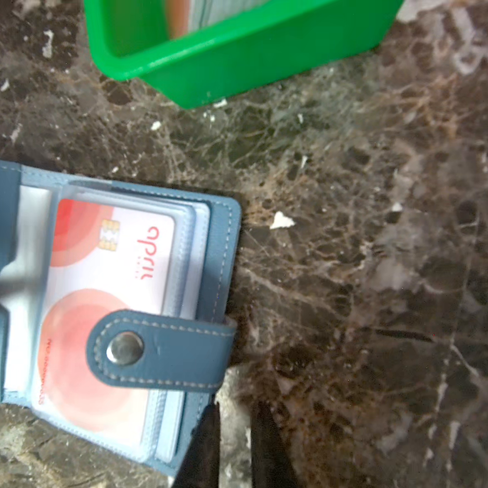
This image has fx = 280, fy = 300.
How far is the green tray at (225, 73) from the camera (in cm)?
9.1
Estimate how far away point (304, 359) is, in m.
0.103
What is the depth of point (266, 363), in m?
0.107
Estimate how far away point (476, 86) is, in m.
0.090
